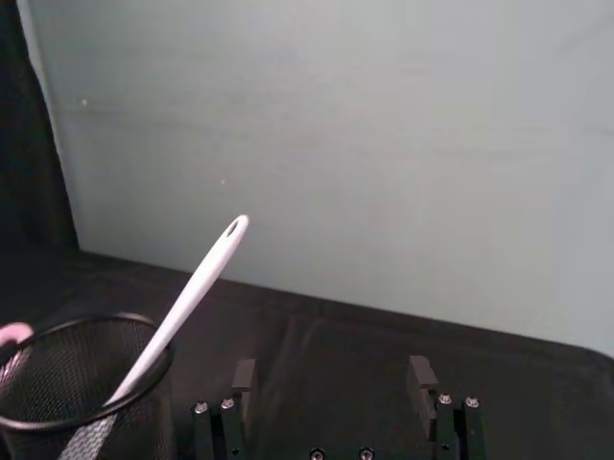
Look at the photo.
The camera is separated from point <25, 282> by 46.3 centimetres.
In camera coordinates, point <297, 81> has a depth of 67.7 centimetres.
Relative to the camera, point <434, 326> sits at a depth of 41.0 centimetres.
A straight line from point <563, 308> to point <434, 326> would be 45.2 centimetres long.
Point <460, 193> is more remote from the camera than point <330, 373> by 32.2 centimetres.
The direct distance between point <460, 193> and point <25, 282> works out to 67.1 centimetres.
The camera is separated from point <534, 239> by 66.8 centimetres.
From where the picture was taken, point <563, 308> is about 70.2 centimetres away.
